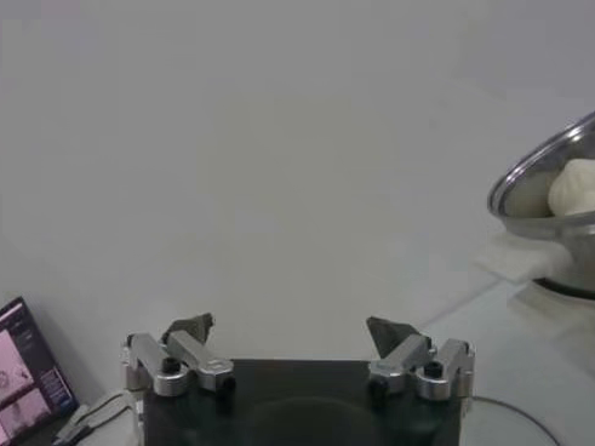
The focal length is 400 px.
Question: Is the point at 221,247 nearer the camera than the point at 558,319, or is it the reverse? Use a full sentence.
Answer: Between the point at 221,247 and the point at 558,319, the one that comes first in depth is the point at 558,319.

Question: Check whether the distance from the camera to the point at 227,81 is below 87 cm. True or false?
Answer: true

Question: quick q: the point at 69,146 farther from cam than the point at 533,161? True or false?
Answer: true

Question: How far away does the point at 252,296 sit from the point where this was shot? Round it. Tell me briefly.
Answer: The depth at the point at 252,296 is 71 cm.

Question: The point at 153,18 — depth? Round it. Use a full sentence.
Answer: Measured from the camera, the point at 153,18 is 64 cm away.

